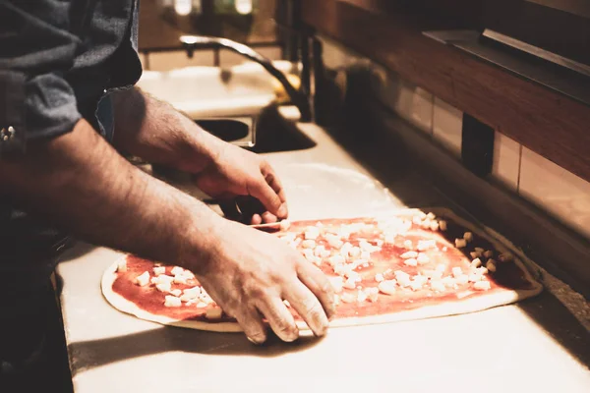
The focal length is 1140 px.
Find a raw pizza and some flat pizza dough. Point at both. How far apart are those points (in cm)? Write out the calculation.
Raw pizza: pixel (356, 274), depth ~ 156.3 cm
Flat pizza dough: pixel (358, 321), depth ~ 145.1 cm
Gap in the image plane ~ 5.2 cm
Depth gap = 156.3 - 145.1 = 11.2 cm
Straight-line distance = sqrt(gap in the image plane**2 + depth gap**2) = sqrt(5.2**2 + 11.2**2) = 12.3 cm
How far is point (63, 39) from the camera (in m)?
1.250
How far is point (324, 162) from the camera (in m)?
2.063
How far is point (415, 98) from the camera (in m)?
2.050
